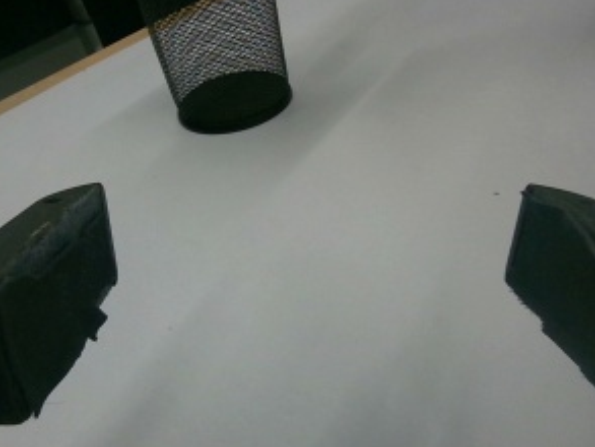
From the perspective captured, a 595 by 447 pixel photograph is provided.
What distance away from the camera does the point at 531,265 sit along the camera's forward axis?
89 millimetres

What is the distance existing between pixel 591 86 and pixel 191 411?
0.286 m

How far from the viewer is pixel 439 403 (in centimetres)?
14.0

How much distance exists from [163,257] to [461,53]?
263 millimetres

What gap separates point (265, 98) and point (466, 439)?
0.747 feet

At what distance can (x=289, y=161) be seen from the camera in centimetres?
25.4

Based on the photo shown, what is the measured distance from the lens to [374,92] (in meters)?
0.303

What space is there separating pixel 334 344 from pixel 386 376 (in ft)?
0.072

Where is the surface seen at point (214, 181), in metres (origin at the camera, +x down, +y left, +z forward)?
(-0.024, 0.048, 0.250)

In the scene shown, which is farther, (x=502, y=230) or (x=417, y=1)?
(x=417, y=1)

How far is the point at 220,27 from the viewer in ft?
0.838

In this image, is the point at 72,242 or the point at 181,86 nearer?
the point at 72,242

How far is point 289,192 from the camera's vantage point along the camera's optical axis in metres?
0.234

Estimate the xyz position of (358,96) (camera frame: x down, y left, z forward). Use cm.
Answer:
(-8.7, -4.1, 30.2)

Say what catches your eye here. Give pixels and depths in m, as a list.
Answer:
- cup [218,47]: 0.263 m

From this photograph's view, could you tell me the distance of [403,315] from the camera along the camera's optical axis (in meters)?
0.166

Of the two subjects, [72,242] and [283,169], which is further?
[283,169]

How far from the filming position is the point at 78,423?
5.94 inches
